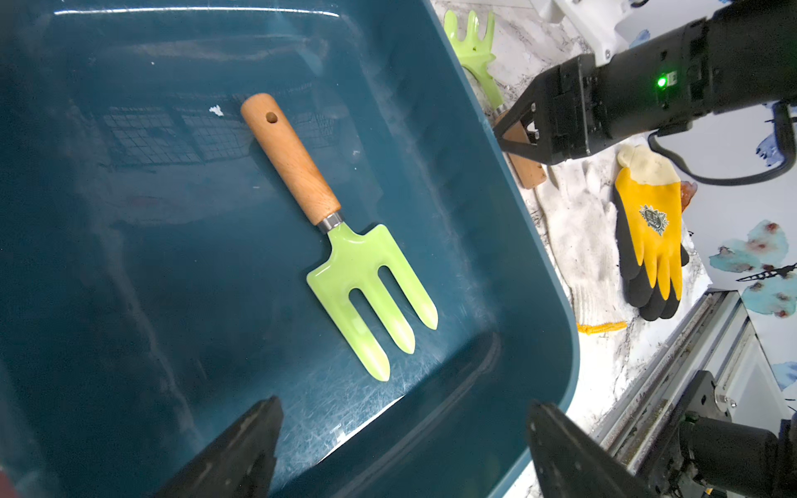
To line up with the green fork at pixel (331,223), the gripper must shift left.
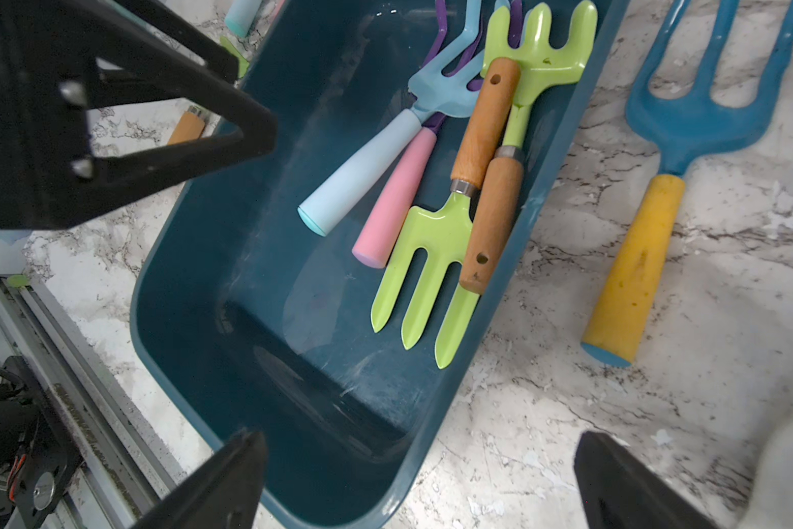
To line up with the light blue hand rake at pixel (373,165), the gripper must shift left.
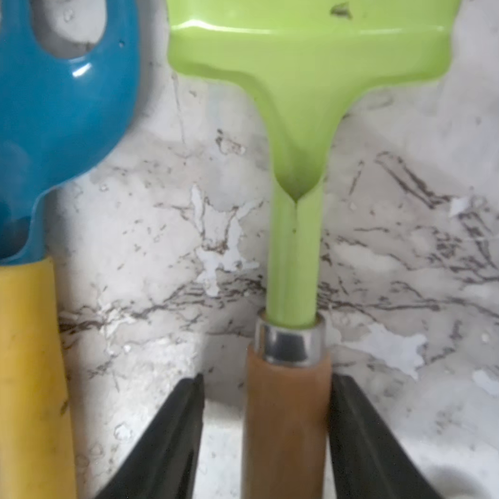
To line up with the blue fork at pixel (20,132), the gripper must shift left.
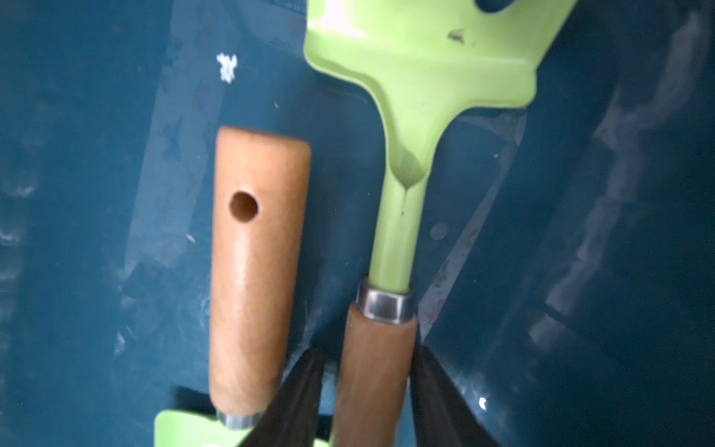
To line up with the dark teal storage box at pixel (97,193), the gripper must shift left.
